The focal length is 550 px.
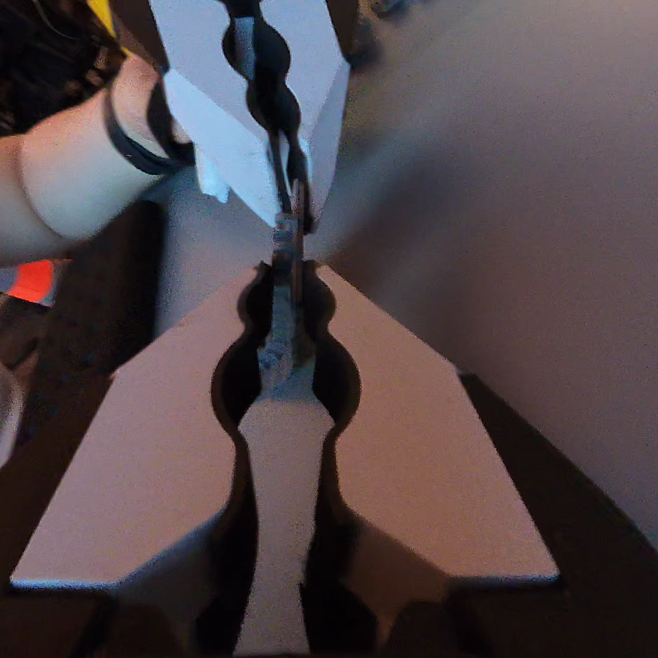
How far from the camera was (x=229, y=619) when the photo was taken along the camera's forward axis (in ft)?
0.562

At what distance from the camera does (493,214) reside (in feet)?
0.607

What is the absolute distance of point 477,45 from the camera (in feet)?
0.761

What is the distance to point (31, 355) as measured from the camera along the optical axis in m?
2.391

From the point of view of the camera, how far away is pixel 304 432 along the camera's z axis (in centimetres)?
19.1

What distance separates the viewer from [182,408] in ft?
0.288

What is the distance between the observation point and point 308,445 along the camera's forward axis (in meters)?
0.188

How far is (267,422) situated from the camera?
20.5 cm
